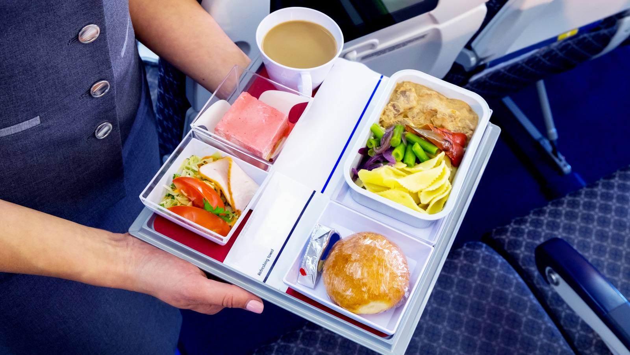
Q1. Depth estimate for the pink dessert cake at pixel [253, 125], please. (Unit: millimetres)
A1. Roughly 524 mm.

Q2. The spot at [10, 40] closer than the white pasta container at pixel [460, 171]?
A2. yes

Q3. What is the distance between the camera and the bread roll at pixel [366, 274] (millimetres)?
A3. I'd say 481 mm.

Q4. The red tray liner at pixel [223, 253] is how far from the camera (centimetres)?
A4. Around 49.7 cm.

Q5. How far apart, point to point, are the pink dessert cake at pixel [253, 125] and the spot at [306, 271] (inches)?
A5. Close to 6.1 in.

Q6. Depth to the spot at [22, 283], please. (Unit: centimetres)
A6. It's 57.5 cm away.

